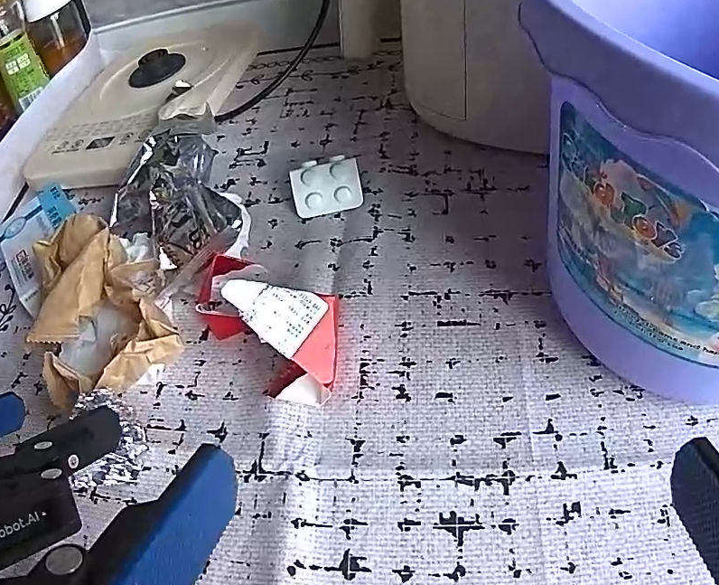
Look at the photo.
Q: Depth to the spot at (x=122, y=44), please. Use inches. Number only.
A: 21.0
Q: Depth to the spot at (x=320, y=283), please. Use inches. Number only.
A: 11.9
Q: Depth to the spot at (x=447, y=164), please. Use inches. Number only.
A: 14.0
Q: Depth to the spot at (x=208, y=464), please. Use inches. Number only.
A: 4.2
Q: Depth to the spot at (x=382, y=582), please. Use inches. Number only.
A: 7.9
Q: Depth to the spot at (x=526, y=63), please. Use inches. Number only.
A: 11.4
